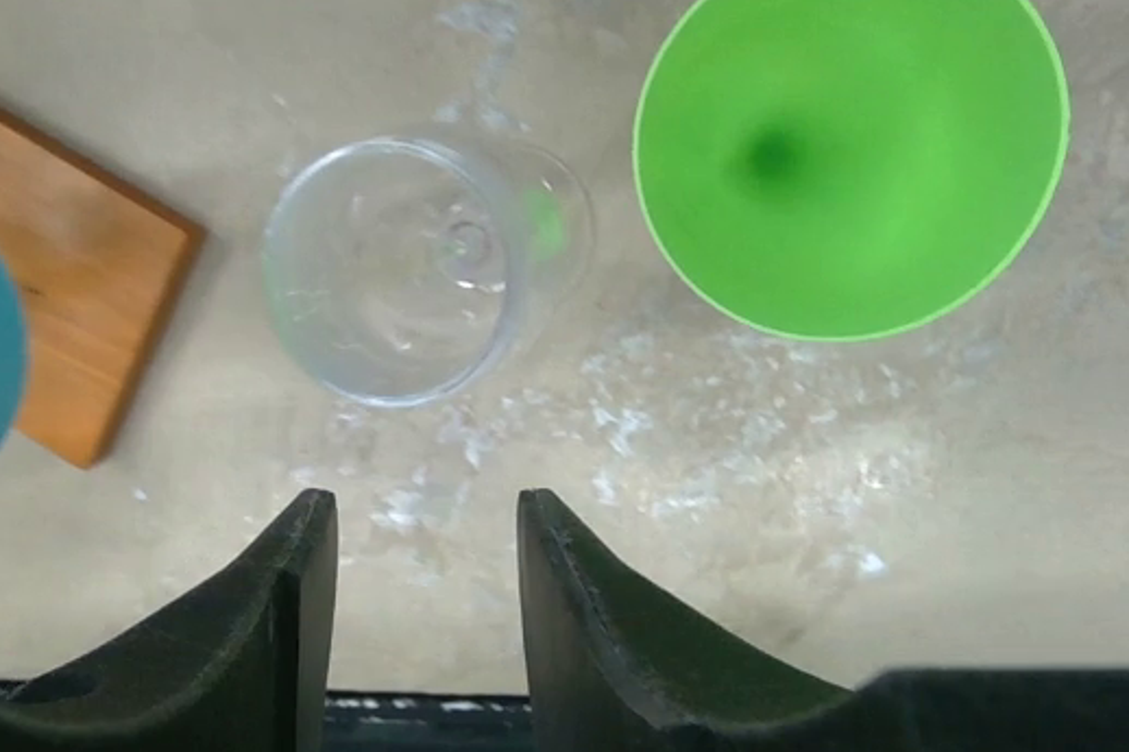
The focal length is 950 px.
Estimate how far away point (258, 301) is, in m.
0.406
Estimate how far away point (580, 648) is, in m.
0.086
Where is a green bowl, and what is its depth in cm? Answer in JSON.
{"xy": [851, 112], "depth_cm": 26.6}
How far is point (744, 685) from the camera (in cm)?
7.3
